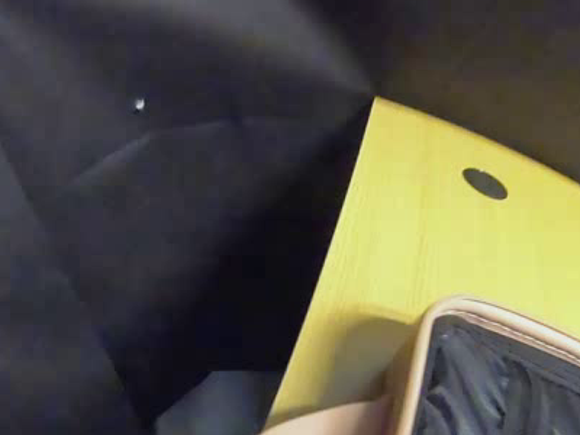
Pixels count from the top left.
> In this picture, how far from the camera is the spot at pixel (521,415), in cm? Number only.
22.1
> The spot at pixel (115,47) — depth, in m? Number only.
0.369
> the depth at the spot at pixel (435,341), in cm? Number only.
23.0
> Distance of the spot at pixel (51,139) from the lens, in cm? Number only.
36.2
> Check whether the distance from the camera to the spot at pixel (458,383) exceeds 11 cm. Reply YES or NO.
YES
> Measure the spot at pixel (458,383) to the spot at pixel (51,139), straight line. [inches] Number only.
14.4
